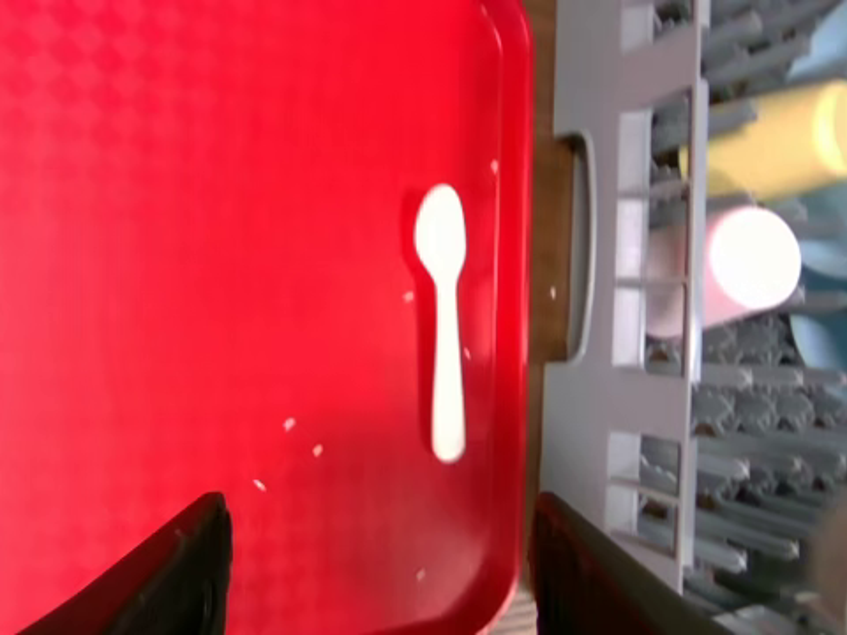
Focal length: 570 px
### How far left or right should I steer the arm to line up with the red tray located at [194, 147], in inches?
left 3.7

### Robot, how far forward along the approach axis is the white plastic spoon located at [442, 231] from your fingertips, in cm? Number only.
24.8

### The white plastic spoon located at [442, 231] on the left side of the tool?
nope

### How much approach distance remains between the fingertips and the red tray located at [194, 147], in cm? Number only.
22.0

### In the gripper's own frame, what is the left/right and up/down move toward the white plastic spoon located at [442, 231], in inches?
right 1.3; down 1.1

